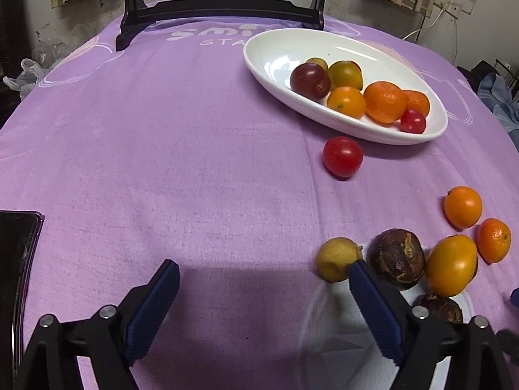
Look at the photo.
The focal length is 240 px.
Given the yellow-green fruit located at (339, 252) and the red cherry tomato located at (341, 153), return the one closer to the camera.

the yellow-green fruit

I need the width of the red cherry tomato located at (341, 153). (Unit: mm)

30 mm

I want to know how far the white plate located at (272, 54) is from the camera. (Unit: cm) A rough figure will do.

26 cm

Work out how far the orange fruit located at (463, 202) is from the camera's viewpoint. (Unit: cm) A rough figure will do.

15 cm

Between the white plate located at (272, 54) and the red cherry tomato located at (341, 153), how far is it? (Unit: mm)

187 mm

